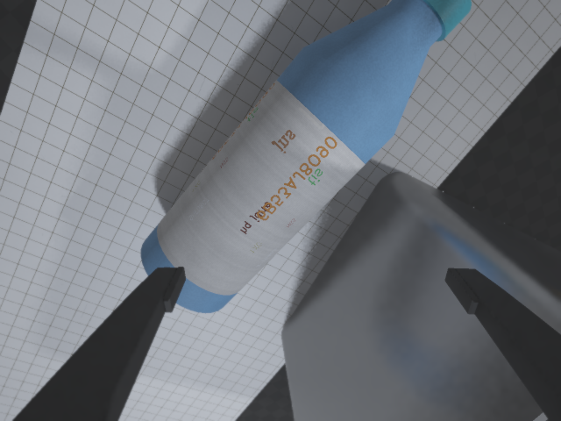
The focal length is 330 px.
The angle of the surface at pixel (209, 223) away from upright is 57°.
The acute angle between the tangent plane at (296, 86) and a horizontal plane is 56°.
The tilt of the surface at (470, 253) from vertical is 0°.
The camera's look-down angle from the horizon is 62°.
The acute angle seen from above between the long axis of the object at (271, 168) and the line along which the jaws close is 48°.
